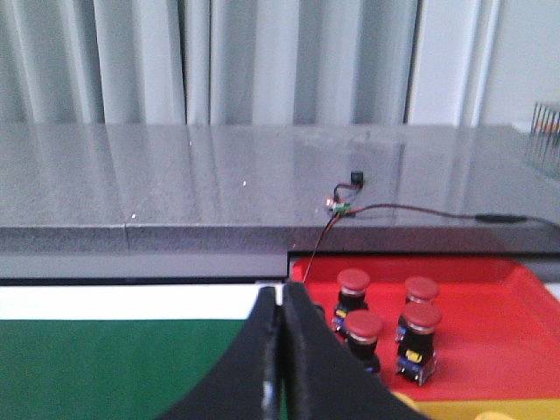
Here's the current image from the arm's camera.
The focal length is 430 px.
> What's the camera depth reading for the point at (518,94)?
about 109.4 centimeters
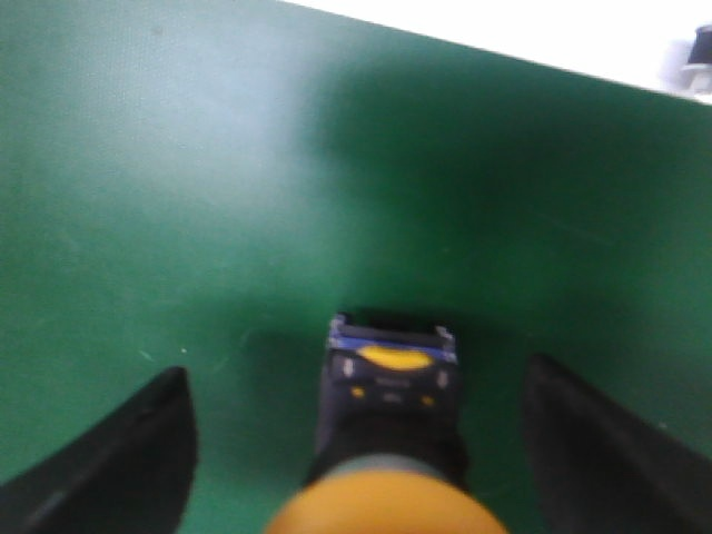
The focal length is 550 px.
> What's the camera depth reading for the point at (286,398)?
about 14.9 centimeters
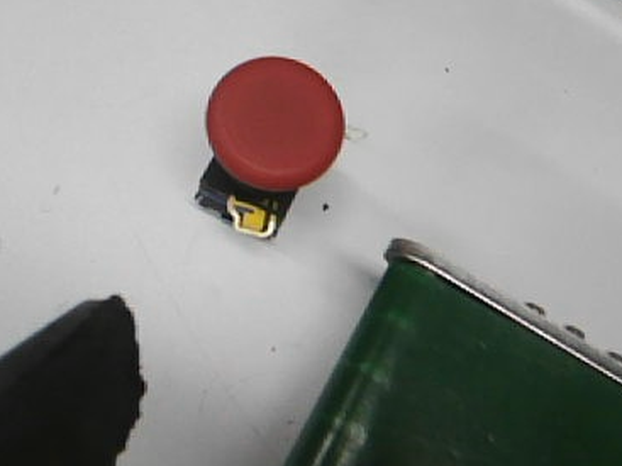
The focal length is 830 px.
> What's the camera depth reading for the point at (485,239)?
about 31.2 centimeters
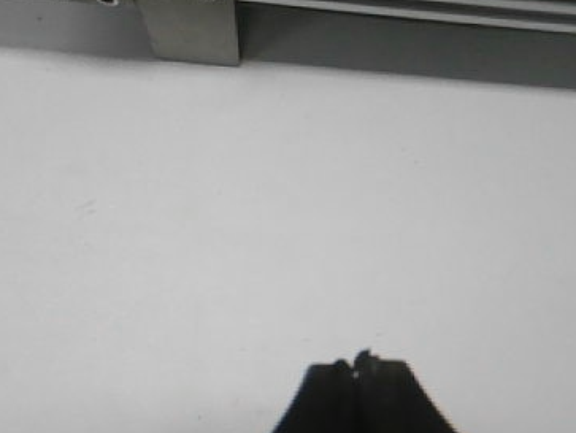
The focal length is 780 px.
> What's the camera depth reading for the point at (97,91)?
about 31.9 centimeters
